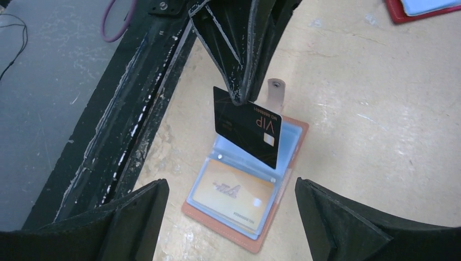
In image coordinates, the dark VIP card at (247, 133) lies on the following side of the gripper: right.
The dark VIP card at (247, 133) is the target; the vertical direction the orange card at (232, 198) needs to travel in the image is up.
